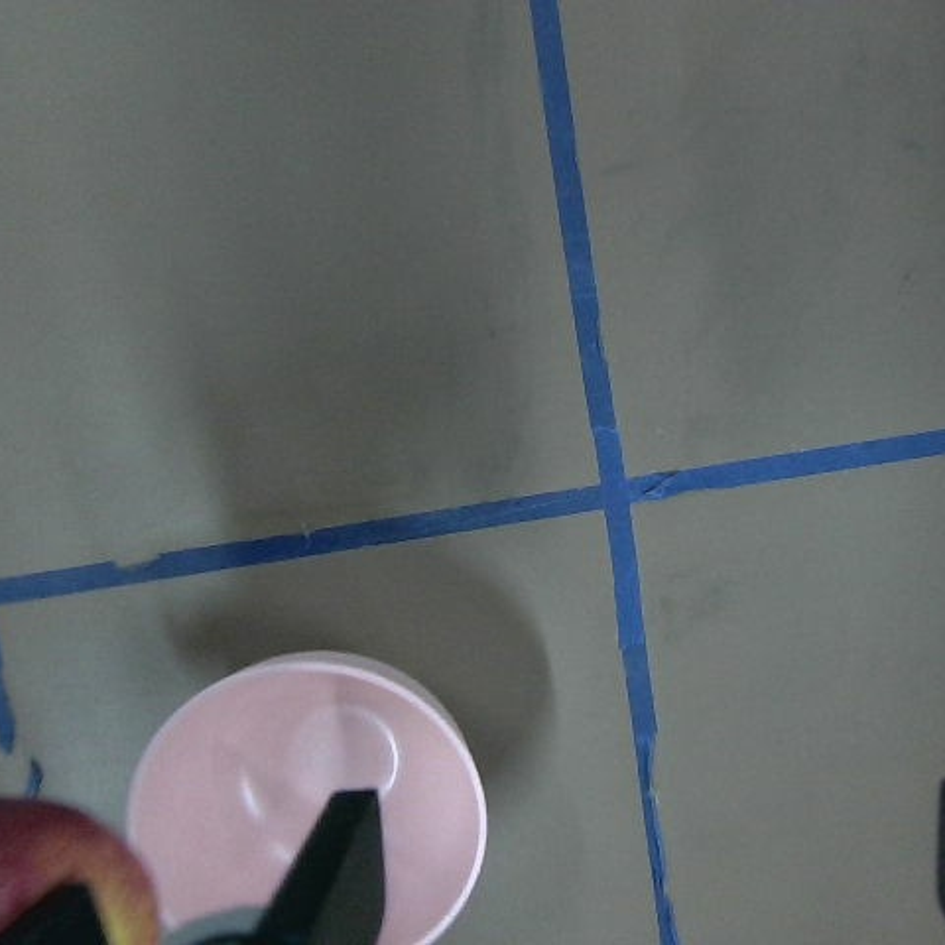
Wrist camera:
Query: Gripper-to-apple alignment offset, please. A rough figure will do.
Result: left 0.16 metres, then down 0.04 metres
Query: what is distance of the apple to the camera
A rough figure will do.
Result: 0.23 metres
